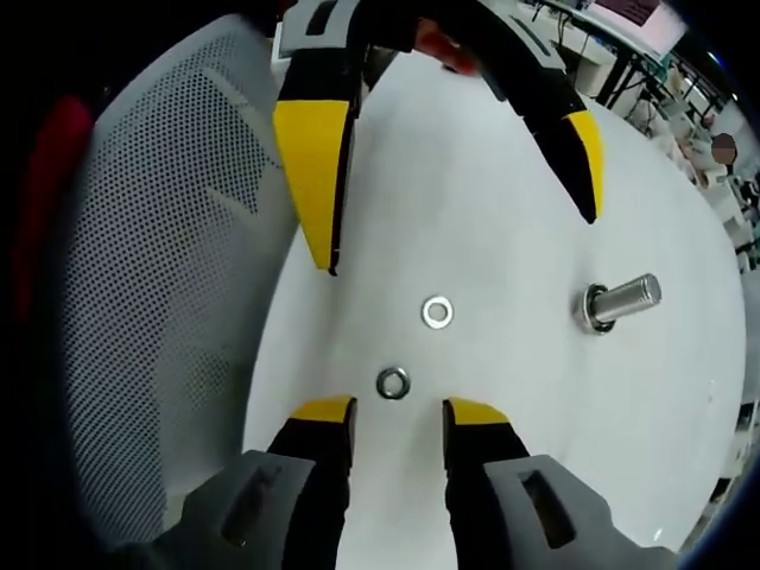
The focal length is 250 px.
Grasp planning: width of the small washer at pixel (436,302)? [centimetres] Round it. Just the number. 2
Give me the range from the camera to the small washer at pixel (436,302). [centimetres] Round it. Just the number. 15
